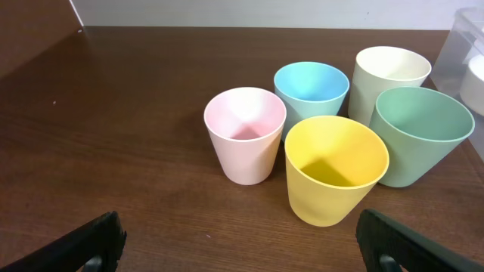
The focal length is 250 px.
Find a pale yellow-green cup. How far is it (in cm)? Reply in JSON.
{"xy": [336, 152], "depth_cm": 23.2}
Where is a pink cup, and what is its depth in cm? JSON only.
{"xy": [244, 115], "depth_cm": 26.9}
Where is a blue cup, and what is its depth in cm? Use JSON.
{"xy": [311, 83], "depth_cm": 29.3}
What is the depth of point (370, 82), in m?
0.267
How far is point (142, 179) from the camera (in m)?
0.282
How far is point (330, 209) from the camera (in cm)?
19.4
